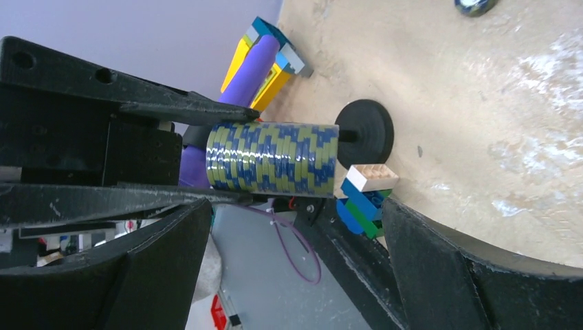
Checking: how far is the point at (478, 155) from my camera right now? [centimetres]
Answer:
31.4 centimetres or so.
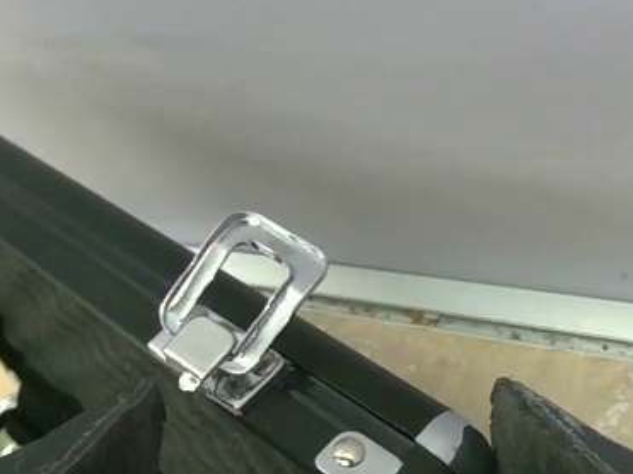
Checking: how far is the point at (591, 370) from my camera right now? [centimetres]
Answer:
35.0 centimetres or so.
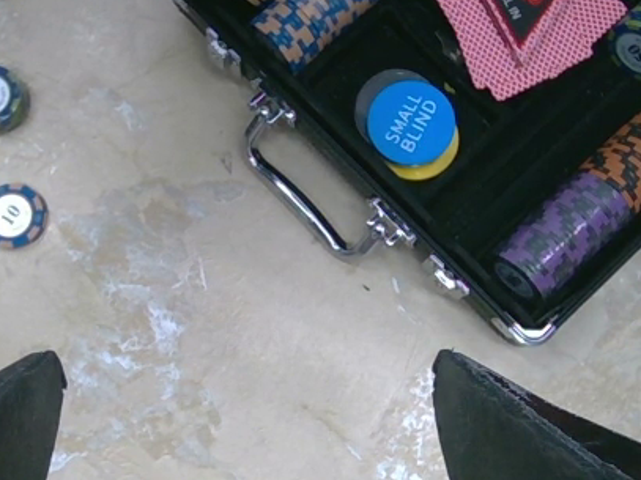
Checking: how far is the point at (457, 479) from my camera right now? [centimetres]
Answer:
13.3 centimetres or so.
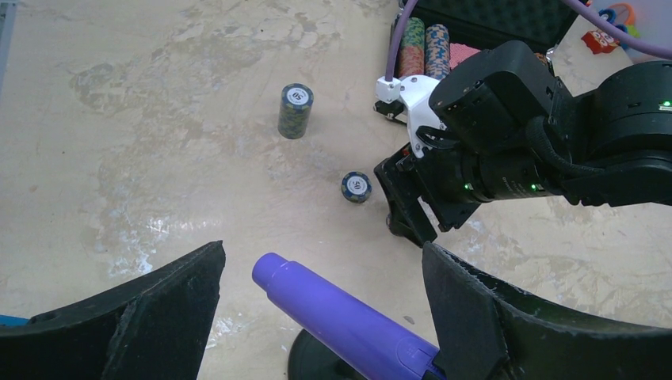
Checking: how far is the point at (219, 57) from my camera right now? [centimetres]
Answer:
49.7 centimetres or so.
